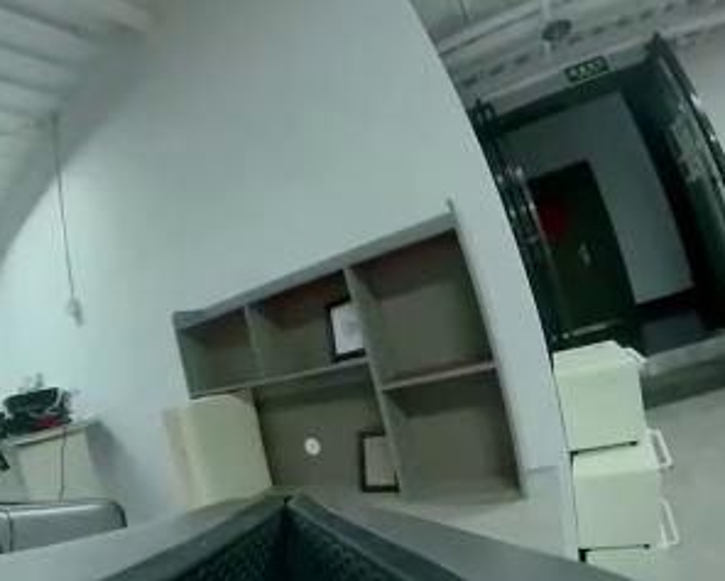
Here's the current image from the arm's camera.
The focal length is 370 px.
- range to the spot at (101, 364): 1.44 m
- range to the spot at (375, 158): 0.92 m
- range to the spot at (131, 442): 1.36 m
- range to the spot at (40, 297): 1.75 m
